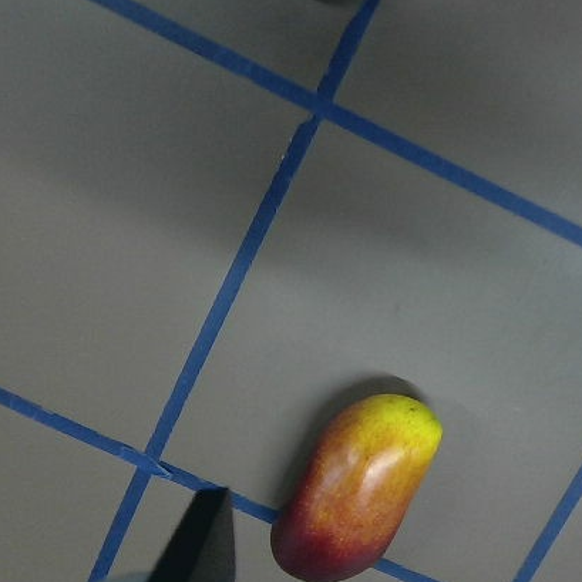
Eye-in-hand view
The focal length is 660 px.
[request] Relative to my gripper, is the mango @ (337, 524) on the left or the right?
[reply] The answer is left.
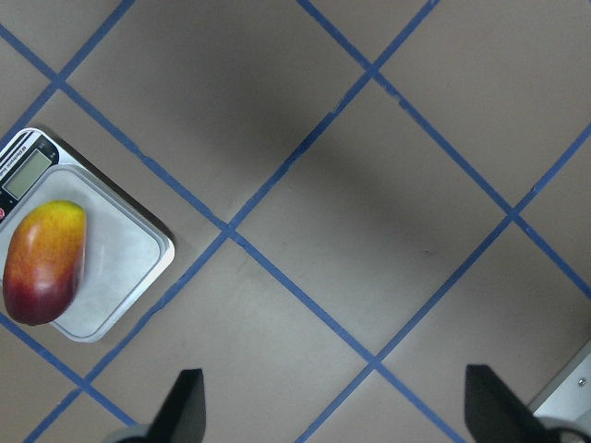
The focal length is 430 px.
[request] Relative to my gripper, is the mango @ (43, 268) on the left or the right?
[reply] The answer is left.
